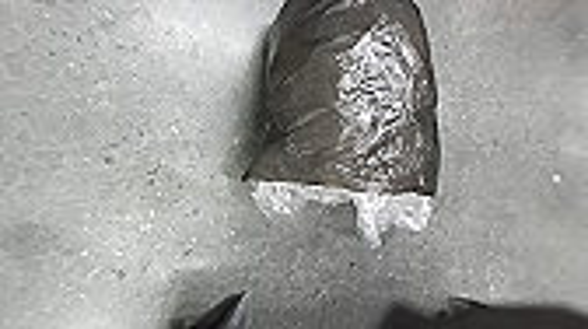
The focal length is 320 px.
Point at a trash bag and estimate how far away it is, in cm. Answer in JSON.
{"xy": [348, 117], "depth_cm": 39.3}
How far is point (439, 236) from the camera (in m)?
0.752
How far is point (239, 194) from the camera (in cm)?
56.1
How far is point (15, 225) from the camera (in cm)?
44.3
